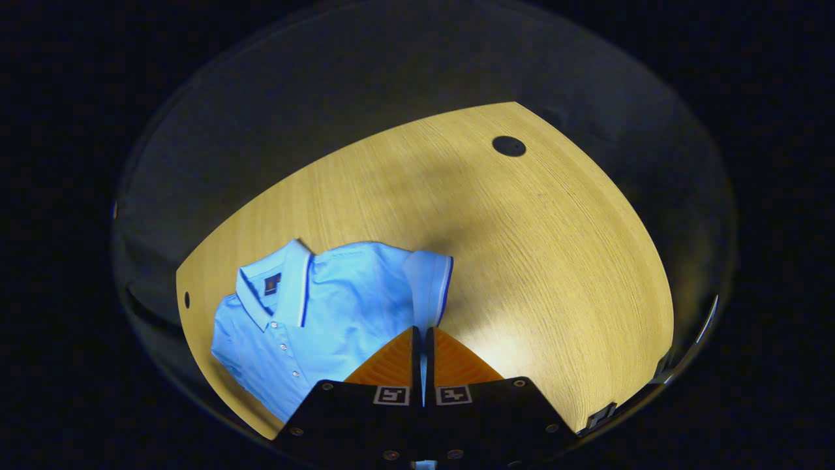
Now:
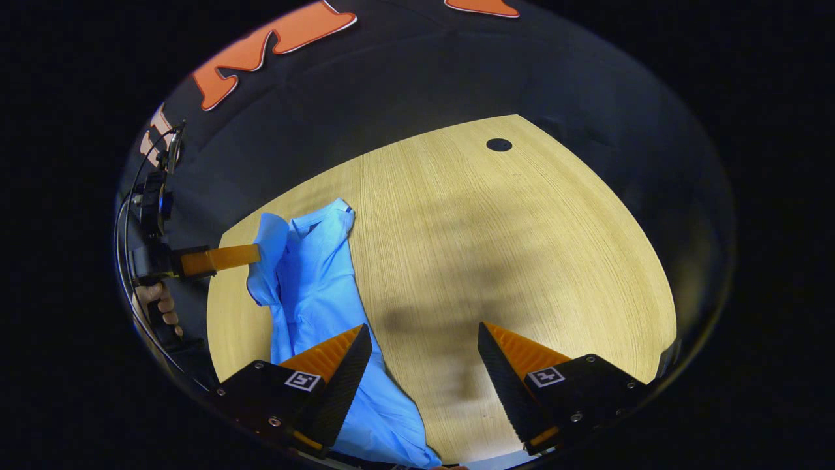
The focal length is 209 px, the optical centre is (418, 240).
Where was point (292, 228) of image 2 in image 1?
[243, 281]
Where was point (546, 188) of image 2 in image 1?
[581, 218]
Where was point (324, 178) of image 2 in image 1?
[268, 198]
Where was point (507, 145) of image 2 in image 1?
[520, 147]
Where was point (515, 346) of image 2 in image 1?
on the gripper
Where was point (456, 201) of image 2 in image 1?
[475, 244]
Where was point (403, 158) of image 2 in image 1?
[375, 166]
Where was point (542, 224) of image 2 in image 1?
[583, 273]
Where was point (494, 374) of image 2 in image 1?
on the gripper
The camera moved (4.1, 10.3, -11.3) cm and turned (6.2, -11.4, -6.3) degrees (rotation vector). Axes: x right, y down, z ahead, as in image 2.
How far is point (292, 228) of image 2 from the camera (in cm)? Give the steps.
Same point in image 1: (243, 281)
Lens distortion: too large to triangulate
Depth by eye ≈ 39.1 cm
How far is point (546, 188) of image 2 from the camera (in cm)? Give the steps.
Same point in image 1: (581, 218)
Lens distortion: too large to triangulate
Depth by eye ≈ 27.2 cm
